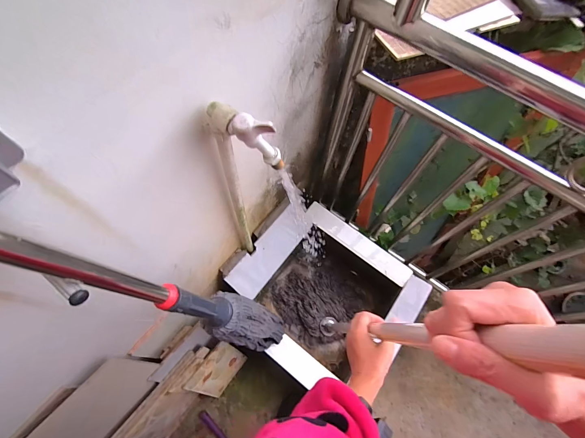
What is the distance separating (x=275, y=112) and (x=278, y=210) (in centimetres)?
38.7

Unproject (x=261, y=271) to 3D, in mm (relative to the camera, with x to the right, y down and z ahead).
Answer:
(-101, 170, 924)

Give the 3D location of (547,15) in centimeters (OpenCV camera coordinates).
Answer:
(54.0, -43.3, 61.2)

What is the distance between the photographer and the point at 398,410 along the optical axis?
0.972 metres

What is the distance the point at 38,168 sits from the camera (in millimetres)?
279

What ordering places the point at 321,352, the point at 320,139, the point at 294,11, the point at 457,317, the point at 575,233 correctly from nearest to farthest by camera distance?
the point at 457,317
the point at 294,11
the point at 320,139
the point at 321,352
the point at 575,233

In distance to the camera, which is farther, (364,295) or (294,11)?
(364,295)

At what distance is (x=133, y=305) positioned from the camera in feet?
2.113

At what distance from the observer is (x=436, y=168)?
1.022 meters

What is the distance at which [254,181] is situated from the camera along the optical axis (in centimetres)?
67.9

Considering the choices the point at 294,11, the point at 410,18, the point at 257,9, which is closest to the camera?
the point at 257,9

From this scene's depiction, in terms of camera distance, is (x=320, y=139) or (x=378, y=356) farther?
(x=320, y=139)

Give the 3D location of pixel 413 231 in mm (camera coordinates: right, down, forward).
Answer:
(425, 45, 1014)

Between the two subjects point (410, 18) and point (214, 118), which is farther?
point (410, 18)

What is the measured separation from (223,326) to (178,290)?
16.1 centimetres

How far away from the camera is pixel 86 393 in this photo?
0.522m

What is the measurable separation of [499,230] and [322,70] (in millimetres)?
1133

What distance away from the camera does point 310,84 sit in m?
0.616

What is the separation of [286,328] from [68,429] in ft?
2.083

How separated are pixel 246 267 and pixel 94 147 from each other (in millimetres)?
611

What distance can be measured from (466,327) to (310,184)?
0.929m

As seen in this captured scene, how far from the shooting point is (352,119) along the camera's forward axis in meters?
0.791

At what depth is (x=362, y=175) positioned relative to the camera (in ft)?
3.119
